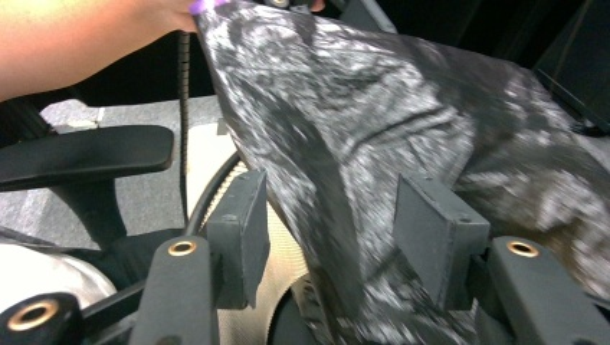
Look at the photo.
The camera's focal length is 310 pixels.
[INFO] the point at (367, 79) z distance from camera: 17.6 centimetres
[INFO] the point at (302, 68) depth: 17.6 centimetres
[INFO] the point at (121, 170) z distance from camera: 43.1 centimetres
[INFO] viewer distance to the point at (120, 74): 108.2 centimetres
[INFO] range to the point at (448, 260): 7.4 centimetres
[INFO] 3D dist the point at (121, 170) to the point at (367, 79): 38.9 centimetres
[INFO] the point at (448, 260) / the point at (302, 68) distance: 13.4 centimetres
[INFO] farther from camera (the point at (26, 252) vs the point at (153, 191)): the point at (153, 191)
